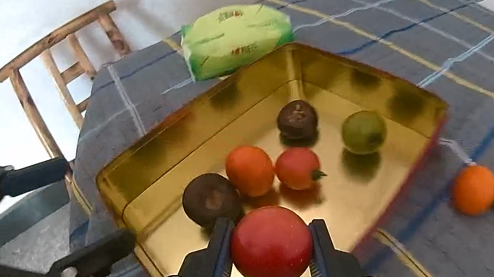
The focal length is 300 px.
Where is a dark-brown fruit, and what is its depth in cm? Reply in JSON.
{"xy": [209, 198], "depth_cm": 20.7}
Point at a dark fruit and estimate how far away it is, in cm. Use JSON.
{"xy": [298, 121], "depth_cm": 25.8}
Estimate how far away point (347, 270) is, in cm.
8.5
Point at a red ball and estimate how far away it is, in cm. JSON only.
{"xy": [271, 246], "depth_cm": 9.8}
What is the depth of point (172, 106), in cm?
31.5
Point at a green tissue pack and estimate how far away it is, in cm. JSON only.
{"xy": [228, 38], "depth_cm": 33.4}
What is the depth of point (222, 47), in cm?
33.2
